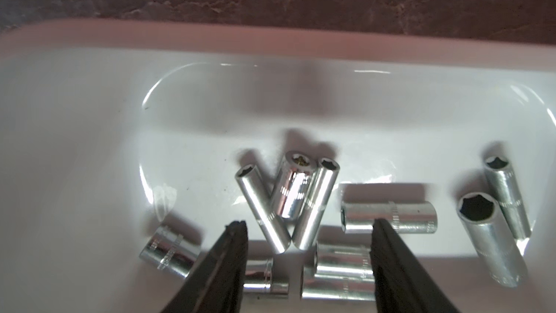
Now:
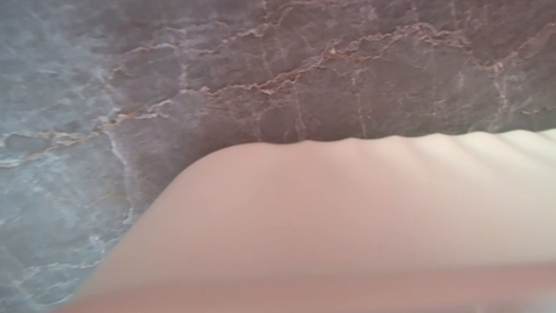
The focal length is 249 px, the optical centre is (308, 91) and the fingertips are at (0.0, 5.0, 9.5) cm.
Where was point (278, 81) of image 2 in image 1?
[225, 2]
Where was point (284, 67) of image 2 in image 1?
out of view
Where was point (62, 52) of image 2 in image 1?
out of view
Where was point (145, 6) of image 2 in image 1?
out of view
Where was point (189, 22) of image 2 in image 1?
out of view
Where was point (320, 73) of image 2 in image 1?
out of view
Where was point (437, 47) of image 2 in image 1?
out of view
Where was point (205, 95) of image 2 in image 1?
[167, 8]
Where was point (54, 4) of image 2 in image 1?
out of view
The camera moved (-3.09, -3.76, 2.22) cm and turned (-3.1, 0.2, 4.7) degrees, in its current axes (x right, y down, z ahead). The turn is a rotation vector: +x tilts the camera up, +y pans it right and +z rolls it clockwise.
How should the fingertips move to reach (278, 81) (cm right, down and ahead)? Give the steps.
In image 1: (225, 2)
Lens distortion: small
Corrected for the turn = (225, 2) rotated by (3.1, -0.2, -4.7) degrees = (215, -6)
Shift in y = -6 - 81 = -87 px
Pixels from centre = -6 - 91 = -97 px
Depth = (focal length * move down - pixels from centre * move ahead) / shift = (249 * (-3.76) - (-97) * 2.22) / (-87) = (-936.24 - (-215.34)) / (-87) = -720.9 / (-87) = 8.3 cm
Right of the camera = (x - centre x) * depth / focal length = (278 - 308) * 8.3 / 249 = -1.0 cm
Down from the camera = (y - centre y) * depth / focal length = (81 - 91) * 8.3 / 249 = -0.3 cm
Offset = (right, down, depth) - fingertips = (-1.0, -0.3, 8.3) - (0.0, 5.0, 9.5) = (-1.0, -5.3, -1.2) cm
Between the fingers? no
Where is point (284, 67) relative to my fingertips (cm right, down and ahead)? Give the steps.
In image 1: out of view, so can't triangulate
Depth: about 8.8 cm
Right of the camera = (x - centre x) * depth / focal length = (284 - 308) * 8.8 / 249 = -0.8 cm
Down from the camera = (y - centre y) * depth / focal length = (67 - 91) * 8.8 / 249 = -0.8 cm
Offset = (right, down, depth) - fingertips = (-0.8, -0.8, 8.8) - (0.0, 5.0, 9.5) = (-0.8, -5.8, -0.7) cm
Between the fingers? no
